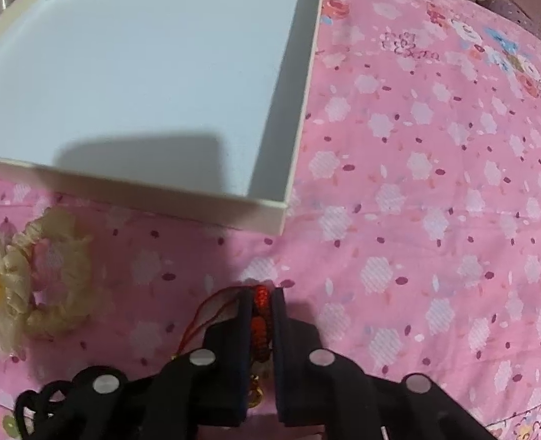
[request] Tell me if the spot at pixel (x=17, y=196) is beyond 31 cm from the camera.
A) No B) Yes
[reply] A
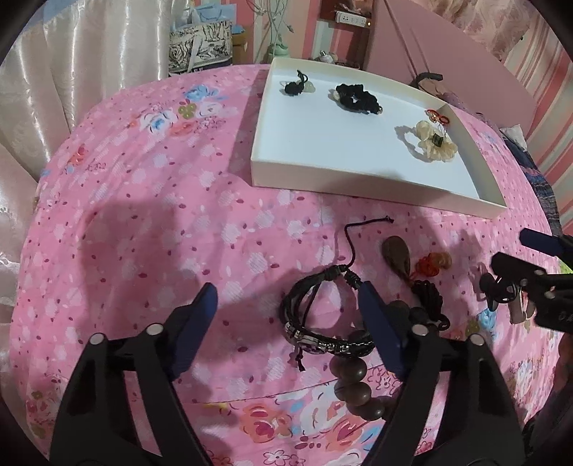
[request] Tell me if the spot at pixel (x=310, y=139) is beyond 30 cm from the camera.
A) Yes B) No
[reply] B
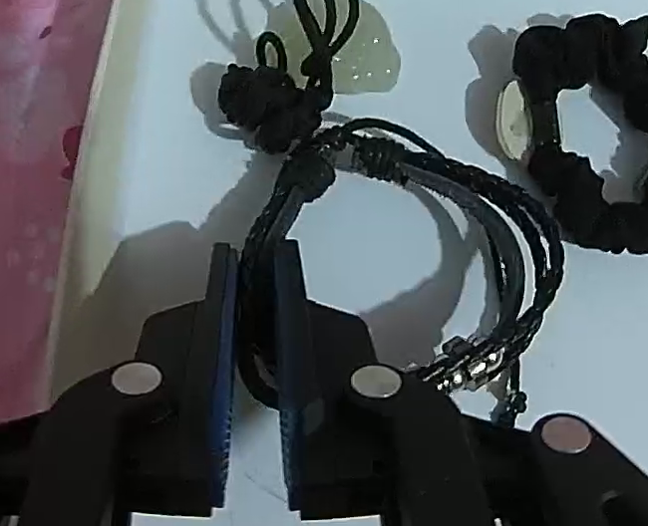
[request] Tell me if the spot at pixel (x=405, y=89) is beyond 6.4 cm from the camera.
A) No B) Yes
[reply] B
